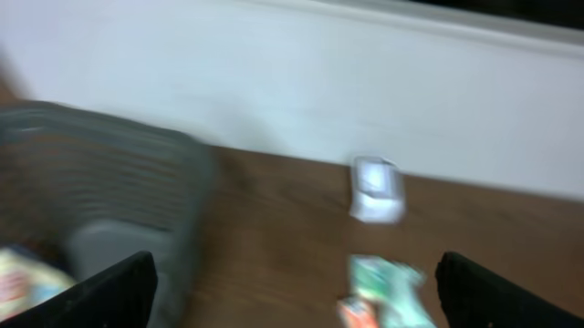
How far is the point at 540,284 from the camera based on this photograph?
61.0 cm

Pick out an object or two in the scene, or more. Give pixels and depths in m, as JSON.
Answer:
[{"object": "pale bag", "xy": [23, 277], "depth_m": 0.405}]

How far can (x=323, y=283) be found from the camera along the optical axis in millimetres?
554

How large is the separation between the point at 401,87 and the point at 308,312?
1.481ft

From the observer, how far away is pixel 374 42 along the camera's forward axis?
0.507 metres

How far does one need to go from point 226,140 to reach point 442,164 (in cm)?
52.9

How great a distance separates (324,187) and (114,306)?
63.1 cm

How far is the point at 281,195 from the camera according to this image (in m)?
0.668

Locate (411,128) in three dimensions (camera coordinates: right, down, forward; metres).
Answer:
(0.255, -0.078, 0.647)

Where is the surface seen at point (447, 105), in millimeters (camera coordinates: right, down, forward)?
(308, -120, 592)

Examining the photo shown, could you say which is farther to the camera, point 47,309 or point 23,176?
point 23,176

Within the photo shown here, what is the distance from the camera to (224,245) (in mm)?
577

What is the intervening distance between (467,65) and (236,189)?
51.4cm

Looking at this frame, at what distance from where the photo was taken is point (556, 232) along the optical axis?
699 mm

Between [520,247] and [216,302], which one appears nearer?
[216,302]

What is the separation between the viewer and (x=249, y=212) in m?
0.629

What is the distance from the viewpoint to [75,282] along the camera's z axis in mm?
485

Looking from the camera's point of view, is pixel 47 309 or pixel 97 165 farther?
pixel 97 165
